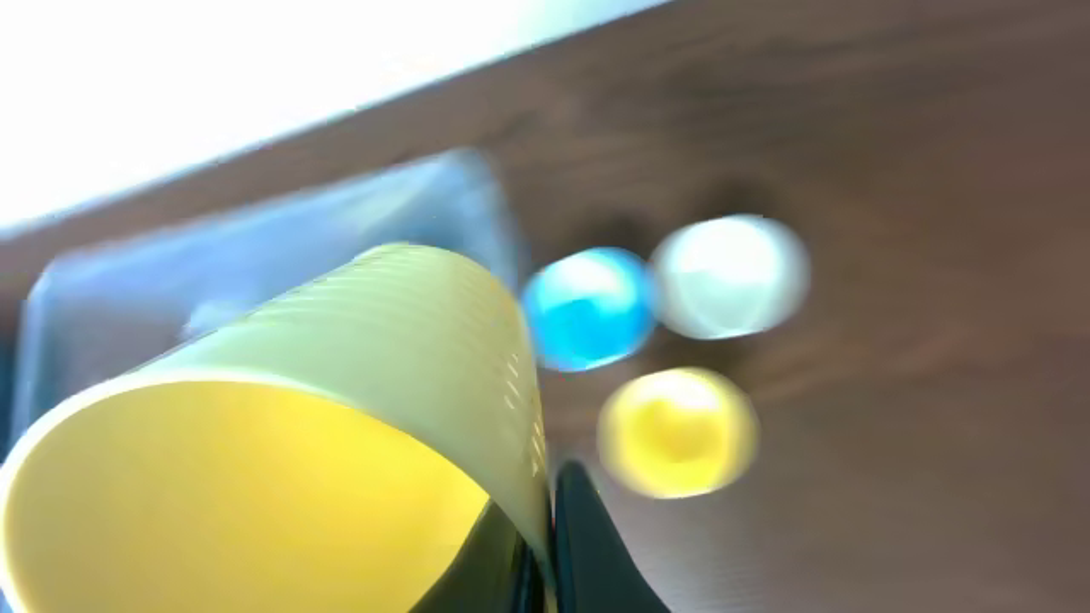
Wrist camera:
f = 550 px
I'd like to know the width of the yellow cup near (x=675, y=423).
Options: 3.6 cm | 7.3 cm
7.3 cm
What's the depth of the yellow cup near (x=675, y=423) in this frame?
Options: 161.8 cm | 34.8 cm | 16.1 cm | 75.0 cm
34.8 cm
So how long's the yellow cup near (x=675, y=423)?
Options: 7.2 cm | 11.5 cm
11.5 cm
